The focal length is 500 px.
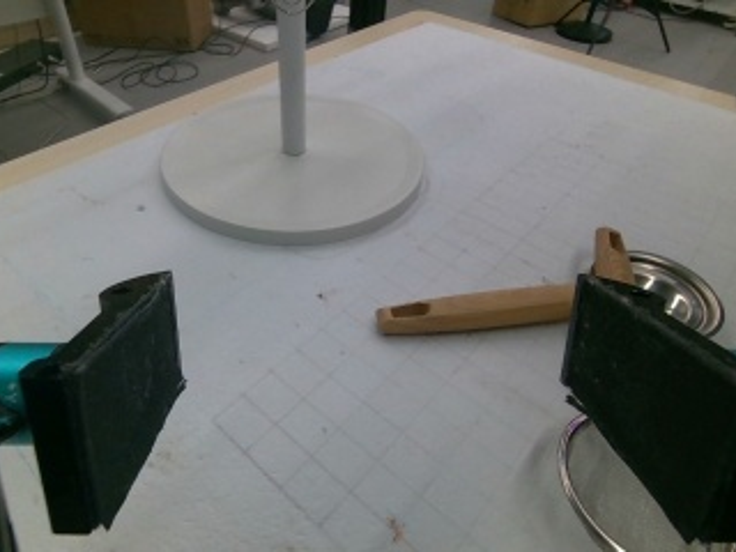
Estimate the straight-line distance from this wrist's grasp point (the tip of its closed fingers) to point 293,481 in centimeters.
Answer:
13.8

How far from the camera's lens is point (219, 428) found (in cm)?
23.3

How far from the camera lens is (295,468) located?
0.224m

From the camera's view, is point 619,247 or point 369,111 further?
point 369,111

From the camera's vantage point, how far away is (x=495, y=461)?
0.780 feet

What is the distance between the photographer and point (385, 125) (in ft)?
1.439

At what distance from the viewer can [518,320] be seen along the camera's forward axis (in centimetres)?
29.1

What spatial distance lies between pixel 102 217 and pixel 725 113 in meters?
0.605

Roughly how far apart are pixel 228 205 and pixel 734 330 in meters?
0.325

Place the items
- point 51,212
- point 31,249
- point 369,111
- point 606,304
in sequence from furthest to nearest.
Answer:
point 369,111 > point 51,212 > point 31,249 > point 606,304

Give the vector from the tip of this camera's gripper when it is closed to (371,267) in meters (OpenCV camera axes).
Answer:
(0.002, -0.013, 0.210)

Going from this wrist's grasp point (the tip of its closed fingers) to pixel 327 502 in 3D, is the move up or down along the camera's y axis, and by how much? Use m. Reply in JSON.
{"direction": "down", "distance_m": 0.091}

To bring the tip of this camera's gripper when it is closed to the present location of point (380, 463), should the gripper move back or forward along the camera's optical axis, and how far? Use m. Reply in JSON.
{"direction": "forward", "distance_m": 0.116}

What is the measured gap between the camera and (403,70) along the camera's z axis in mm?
561

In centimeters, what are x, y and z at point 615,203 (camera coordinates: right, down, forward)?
(19.0, -5.6, 40.5)

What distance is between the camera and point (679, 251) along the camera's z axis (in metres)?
0.367

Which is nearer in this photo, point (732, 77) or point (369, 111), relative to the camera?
point (369, 111)

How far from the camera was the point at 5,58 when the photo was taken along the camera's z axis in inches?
71.58

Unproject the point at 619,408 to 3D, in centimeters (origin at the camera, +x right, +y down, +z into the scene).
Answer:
(3.9, 2.1, 8.2)

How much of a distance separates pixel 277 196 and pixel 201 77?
183.0cm

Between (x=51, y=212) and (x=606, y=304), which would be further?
(x=51, y=212)

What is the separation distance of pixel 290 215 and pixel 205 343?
0.112m

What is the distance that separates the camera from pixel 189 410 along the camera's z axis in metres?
0.237

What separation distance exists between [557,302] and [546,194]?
5.56 inches

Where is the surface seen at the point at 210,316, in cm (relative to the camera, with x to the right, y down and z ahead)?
(-9.1, 2.3, 28.1)

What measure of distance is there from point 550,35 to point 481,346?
2.744 m

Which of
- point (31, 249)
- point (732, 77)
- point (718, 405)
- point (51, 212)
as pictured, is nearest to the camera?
point (718, 405)
